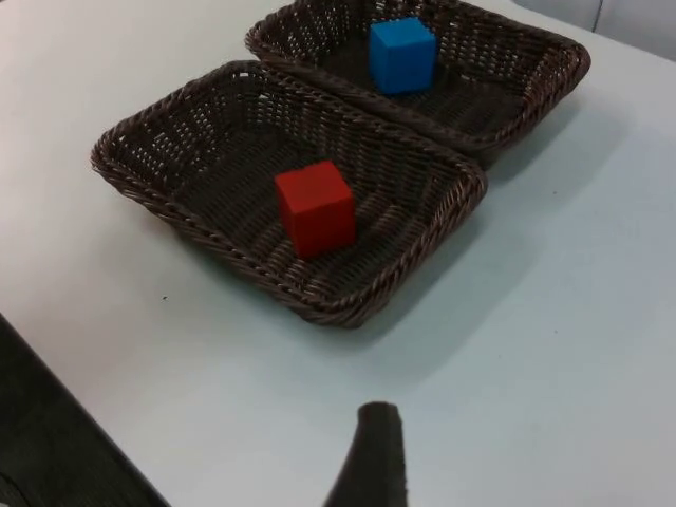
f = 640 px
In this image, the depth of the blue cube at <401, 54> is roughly 61.1 cm.
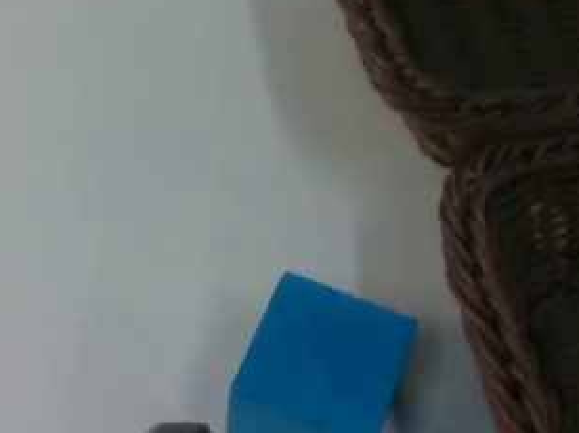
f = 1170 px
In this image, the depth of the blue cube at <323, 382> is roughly 38.2 cm.
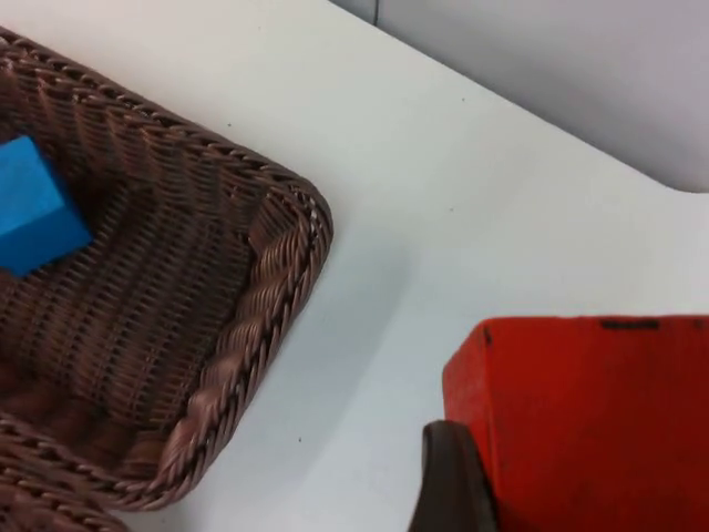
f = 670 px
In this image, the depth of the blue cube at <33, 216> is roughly 35.9 cm.
